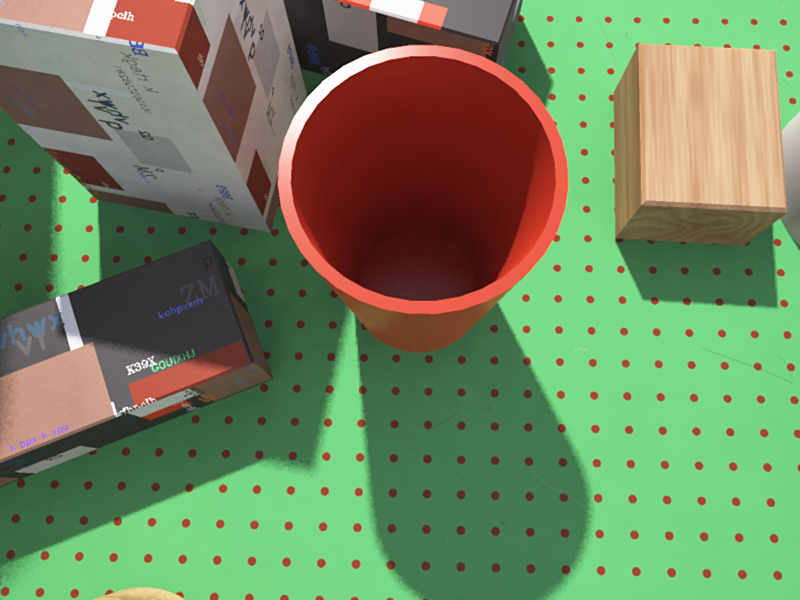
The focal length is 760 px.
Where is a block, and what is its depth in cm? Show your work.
Location: (698, 145)
Endpoints: (700, 47), (700, 242)
Apparent size = 242 - 47 = 195 px
True size ≈ 6.9 cm
Distance from the camera = focal length × true size / apparent size = 760 × 6.9 / 195 = 26.9 cm
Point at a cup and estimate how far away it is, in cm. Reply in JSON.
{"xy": [422, 189], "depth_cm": 25.3}
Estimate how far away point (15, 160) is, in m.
0.296
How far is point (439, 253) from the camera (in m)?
0.280
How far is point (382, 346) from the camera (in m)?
0.275
